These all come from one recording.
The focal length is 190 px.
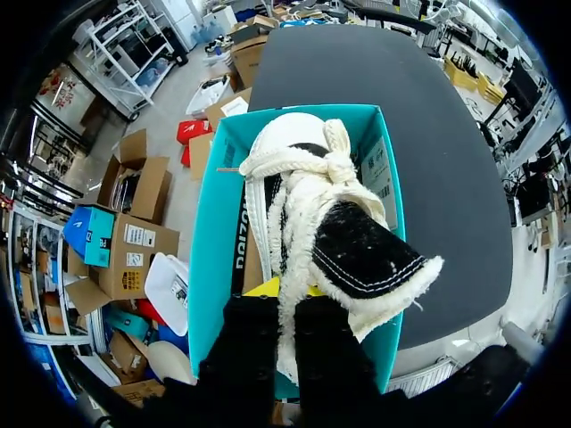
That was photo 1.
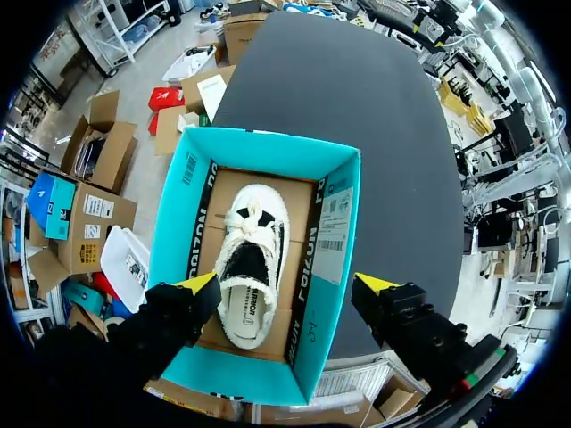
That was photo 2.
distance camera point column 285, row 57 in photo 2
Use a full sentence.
The depth of point column 285, row 57 in photo 2 is 40.3cm.
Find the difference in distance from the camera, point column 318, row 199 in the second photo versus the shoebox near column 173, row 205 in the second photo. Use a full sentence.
The distance from the camera to point column 318, row 199 in the second photo exceeds that to the shoebox near column 173, row 205 in the second photo by 9.8cm.
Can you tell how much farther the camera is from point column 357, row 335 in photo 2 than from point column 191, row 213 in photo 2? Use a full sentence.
Point column 357, row 335 in photo 2 is more remote from the camera than point column 191, row 213 in photo 2 by 6.1cm.
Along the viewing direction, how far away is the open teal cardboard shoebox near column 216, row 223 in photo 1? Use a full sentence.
From the look of it, the open teal cardboard shoebox near column 216, row 223 in photo 1 is 22.5cm from the camera.
